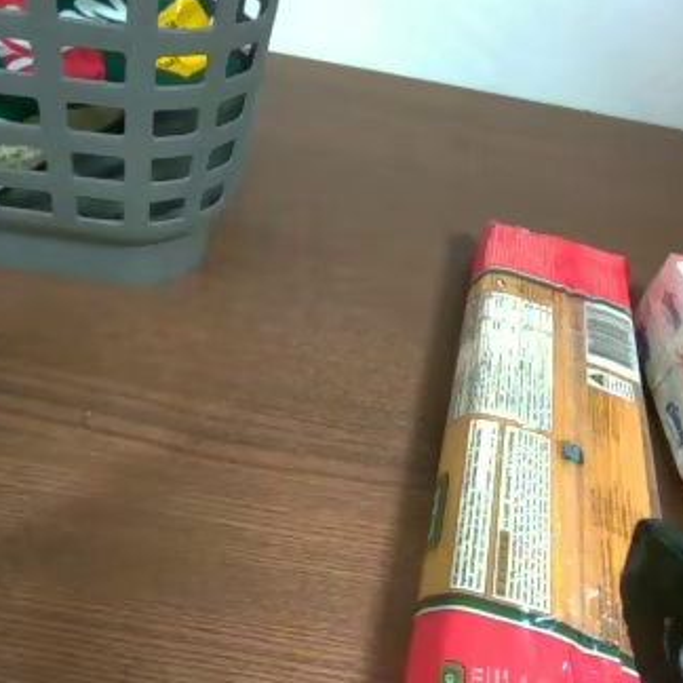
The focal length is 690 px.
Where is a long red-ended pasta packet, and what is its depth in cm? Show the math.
Pixel: (542, 500)
Endpoints: (443, 451), (651, 484)
Apparent size = √((651 − 443)² + (484 − 451)²) = 211 px
Actual size ≈ 8.3 cm
Distance from the camera = focal length × actual size ÷ apparent size = 690 × 8.3 ÷ 211 = 27.1 cm
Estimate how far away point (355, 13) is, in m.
0.562
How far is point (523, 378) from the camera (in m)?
0.290
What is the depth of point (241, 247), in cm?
37.9
